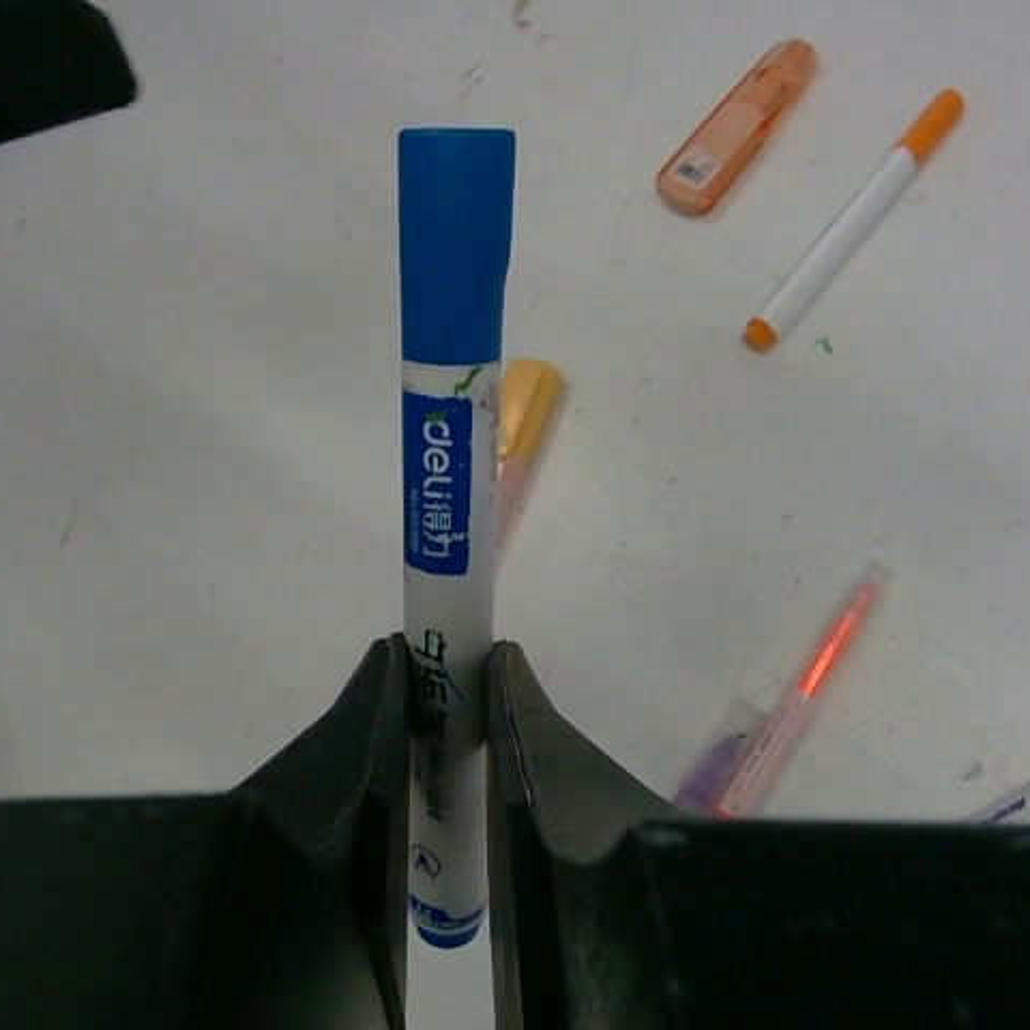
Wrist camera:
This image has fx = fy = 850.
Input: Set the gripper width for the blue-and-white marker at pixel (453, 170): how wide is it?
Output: I'd estimate 1.4 centimeters.
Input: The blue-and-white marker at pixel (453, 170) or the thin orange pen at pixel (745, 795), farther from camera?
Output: The thin orange pen is further.
